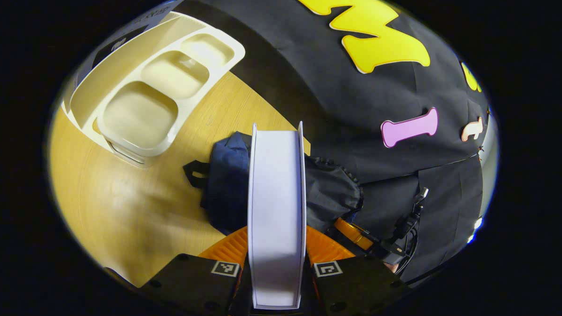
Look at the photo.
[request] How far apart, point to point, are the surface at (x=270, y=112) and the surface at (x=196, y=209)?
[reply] Just about 430 mm.
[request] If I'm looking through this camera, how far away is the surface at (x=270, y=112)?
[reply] Roughly 521 mm.
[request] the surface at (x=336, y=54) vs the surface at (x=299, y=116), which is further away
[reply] Farther: the surface at (x=299, y=116)
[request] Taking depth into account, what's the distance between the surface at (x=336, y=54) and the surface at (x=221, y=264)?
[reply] roughly 462 mm
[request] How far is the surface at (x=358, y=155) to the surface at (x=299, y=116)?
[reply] Straight line: 347 mm.
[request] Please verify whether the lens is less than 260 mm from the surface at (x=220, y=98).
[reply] no
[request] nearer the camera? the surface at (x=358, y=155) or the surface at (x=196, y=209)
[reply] The surface at (x=196, y=209) is closer.
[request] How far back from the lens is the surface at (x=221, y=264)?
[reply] That's 58 mm.
